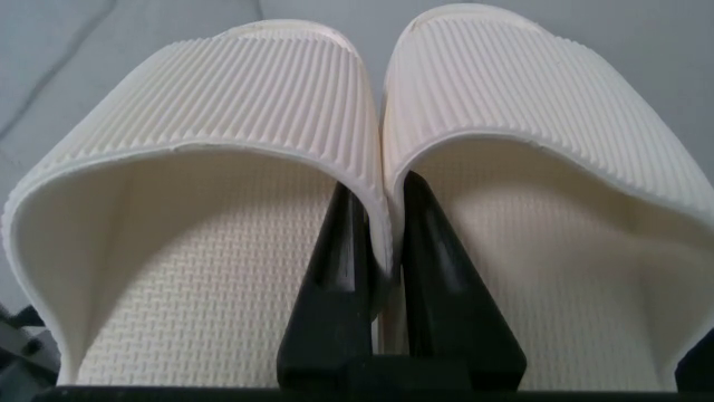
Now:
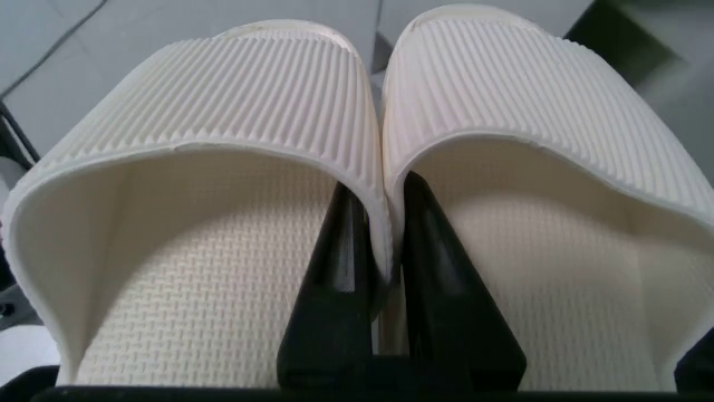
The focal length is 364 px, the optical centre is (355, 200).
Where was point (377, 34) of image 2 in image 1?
hidden
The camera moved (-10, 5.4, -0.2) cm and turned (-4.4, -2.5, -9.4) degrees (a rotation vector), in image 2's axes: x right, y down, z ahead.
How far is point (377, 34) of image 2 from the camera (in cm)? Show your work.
Match in image 1: hidden, so can't triangulate
Estimated depth ~ 44.6 cm
